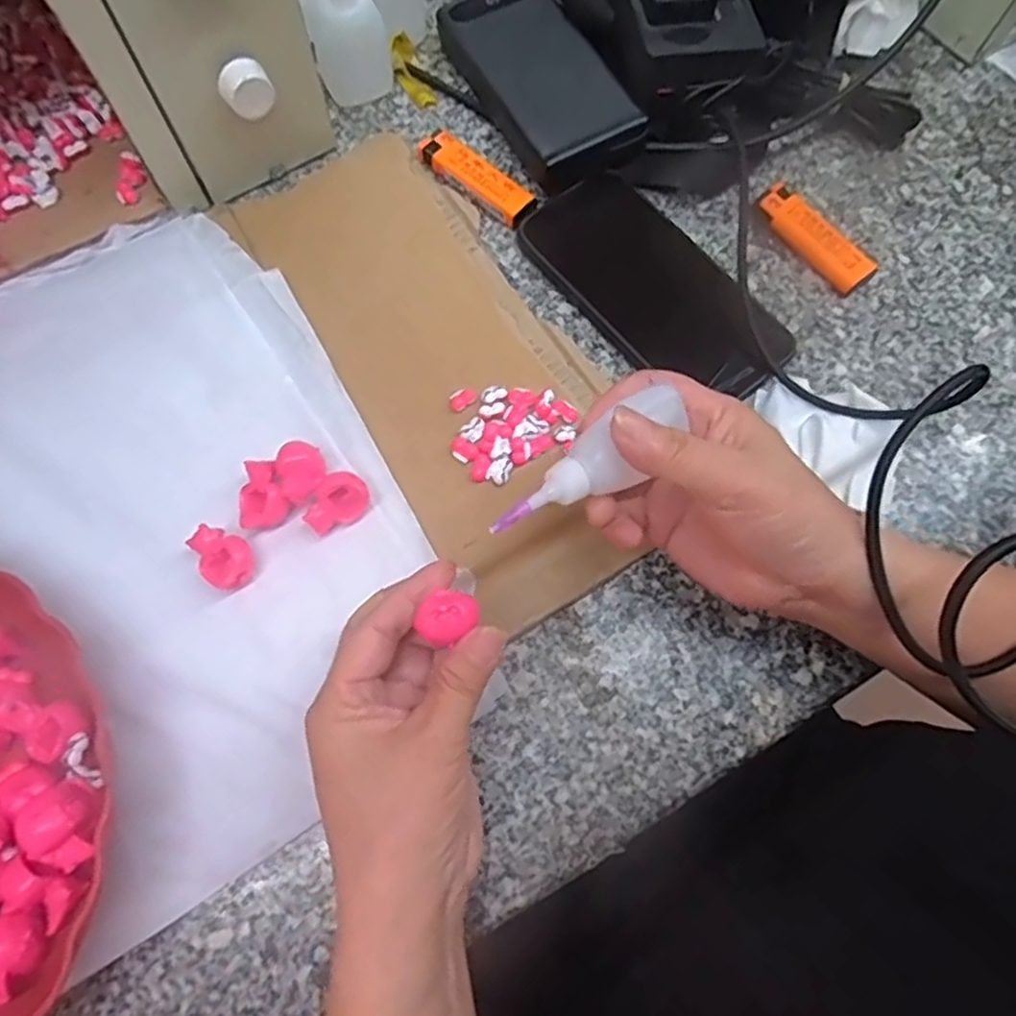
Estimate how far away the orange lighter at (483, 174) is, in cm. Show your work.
Edges: (423, 138), (526, 212)
True size ≈ 7.8 cm
Size in pixels = sqrt((526 - 423)^2 + (212 - 138)^2) = 127 px
Focal length ≈ 700 px
Distance = focal length * true size / size in pixels = 700 * 7.8 / 127 = 43.0 cm
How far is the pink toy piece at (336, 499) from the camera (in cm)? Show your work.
Edges: (361, 478), (311, 529)
True size ≈ 3.4 cm
Size in pixels = sqrt((361 - 311)^2 + (529 - 478)^2) = 71 px
Distance = focal length * true size / size in pixels = 700 * 3.4 / 71 = 33.5 cm
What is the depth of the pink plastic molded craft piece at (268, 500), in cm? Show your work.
Edges: (265, 461), (265, 530)
True size ≈ 3.4 cm
Size in pixels = 530 - 461 = 69 px
Distance = focal length * true size / size in pixels = 700 * 3.4 / 69 = 34.5 cm
